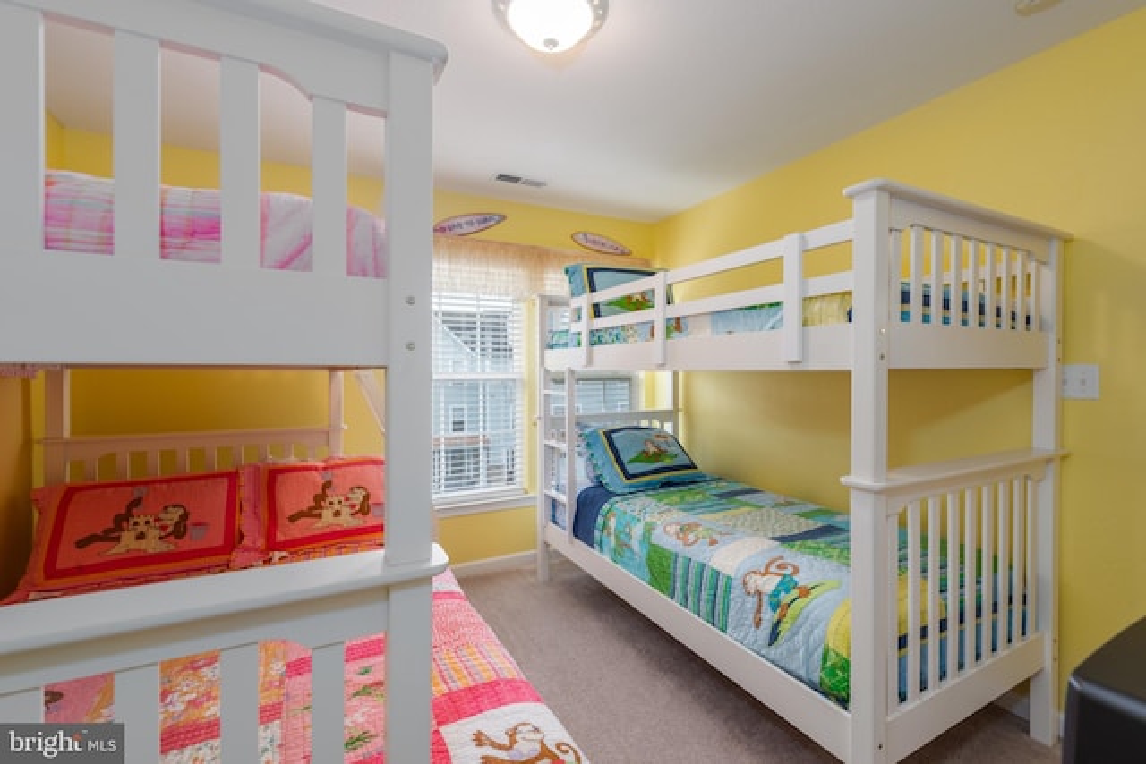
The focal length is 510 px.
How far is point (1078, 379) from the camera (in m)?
1.775
